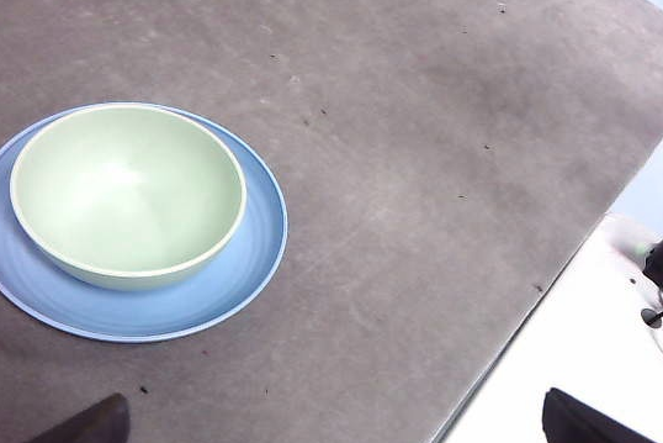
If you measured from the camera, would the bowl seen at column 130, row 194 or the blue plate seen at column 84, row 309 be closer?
The blue plate.
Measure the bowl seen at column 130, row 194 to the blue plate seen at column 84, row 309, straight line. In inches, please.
Approximately 3.9 inches.
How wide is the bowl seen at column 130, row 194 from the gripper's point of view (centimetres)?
Approximately 13.3 centimetres.
